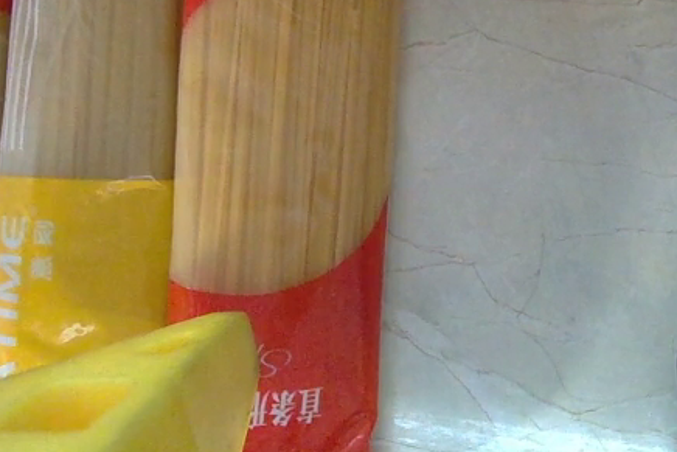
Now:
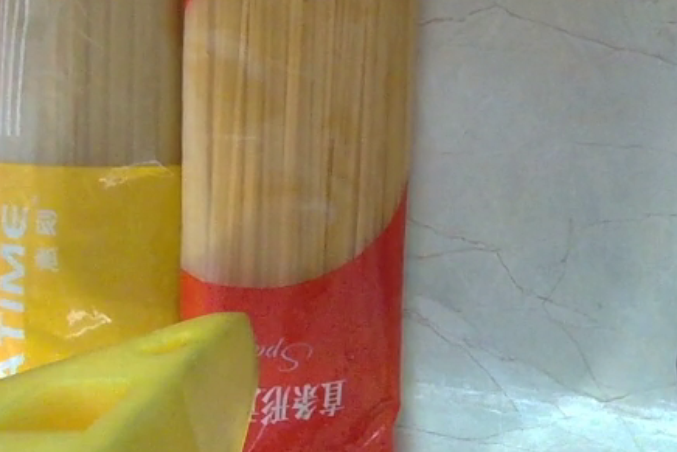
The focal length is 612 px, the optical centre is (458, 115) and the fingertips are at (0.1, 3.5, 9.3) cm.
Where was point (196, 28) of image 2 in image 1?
[192, 49]
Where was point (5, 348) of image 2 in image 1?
out of view
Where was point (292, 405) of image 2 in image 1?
[270, 410]
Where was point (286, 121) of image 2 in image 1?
[272, 137]
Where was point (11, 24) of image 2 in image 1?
[20, 45]
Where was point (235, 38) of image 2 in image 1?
[227, 58]
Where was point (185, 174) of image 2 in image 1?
[177, 187]
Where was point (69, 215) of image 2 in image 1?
[65, 225]
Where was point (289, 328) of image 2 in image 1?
[269, 335]
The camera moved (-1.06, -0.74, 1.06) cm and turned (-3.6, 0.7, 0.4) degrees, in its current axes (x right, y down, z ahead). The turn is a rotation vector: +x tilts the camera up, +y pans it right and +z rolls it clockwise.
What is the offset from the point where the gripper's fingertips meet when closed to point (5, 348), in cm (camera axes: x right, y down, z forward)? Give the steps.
In image 1: out of view, so can't triangulate
Depth ~ 22.2 cm
Right of the camera ~ -16.7 cm
Down from the camera ~ 8.6 cm
From the fingertips = (right, down, depth) - fingertips = (-16.7, 8.6, 22.2) - (0.1, 3.5, 9.3) = (-16.8, 5.1, 12.9) cm
If I closed now, would that point be between the fingertips? no
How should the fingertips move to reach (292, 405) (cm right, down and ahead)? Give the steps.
In image 1: (270, 410)
Lens distortion: small
Corrected for the turn = (270, 410) rotated by (3.6, -0.7, -0.4) degrees = (269, 366)
Parallax in y = 366 - 405 = -39 px
Pixels from centre = 366 - 115 = 251 px
Depth = (focal length * move down - pixels from centre * move ahead) / parallax = (612 * (-0.74) - 251 * 1.06) / (-39) = (-452.88 - 266.06) / (-39) = -718.94 / (-39) = 18.4 cm
Right of the camera = (x - centre x) * depth / focal length = (292 - 458) * 18.4 / 612 = -5.0 cm
Down from the camera = (y - centre y) * depth / focal length = (405 - 115) * 18.4 / 612 = 8.7 cm
From the fingertips = (right, down, depth) - fingertips = (-5.0, 8.7, 18.4) - (0.1, 3.5, 9.3) = (-5.1, 5.2, 9.1) cm
If I closed now, would that point be between the fingertips? no
